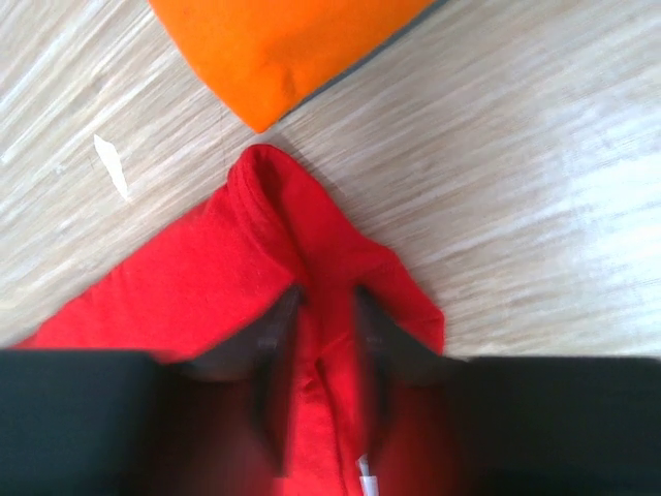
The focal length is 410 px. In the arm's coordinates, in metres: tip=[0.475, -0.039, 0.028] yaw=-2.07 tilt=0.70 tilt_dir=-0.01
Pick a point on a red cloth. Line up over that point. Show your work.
Red cloth: at (270, 231)
Where the gripper would land: (326, 294)
Gap right in the picture ~ -0.021 m
Gap up in the picture ~ 0.023 m
Picture right, in the arm's axes = (cos(yaw), sin(yaw)) = (cos(-2.07), sin(-2.07)) = (-0.479, -0.878)
Picture up, in the arm's axes = (-sin(yaw), cos(yaw)) = (0.878, -0.479)
Move = gap right * picture right + gap up * picture up = -0.021 * (-0.479, -0.878) + 0.023 * (0.878, -0.479) = (0.030, 0.007) m
Target = tip + move = (0.475, -0.039) + (0.030, 0.007) = (0.505, -0.032) m
Length of the move = sqrt(0.030**2 + 0.007**2) = 0.031 m
Lined up before the move (within 0.02 m)? 0.031 >= 0.02, so no
